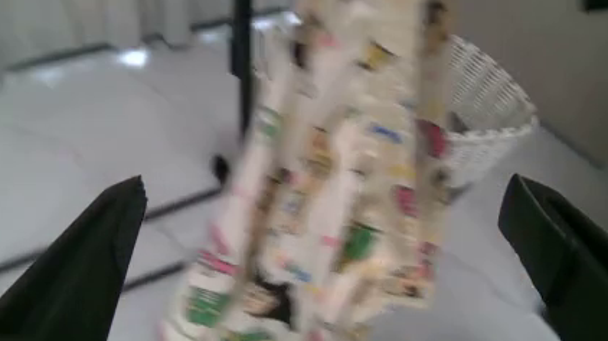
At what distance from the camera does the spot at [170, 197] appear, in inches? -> Roughly 45 in.
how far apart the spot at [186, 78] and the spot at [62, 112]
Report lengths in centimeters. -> Roughly 38 cm.
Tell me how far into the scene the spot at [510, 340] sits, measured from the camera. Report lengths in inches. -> Roughly 40 in.
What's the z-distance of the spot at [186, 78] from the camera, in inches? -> Roughly 58 in.
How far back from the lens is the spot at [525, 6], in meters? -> Roughly 1.49 m.
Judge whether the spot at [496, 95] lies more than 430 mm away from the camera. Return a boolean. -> True
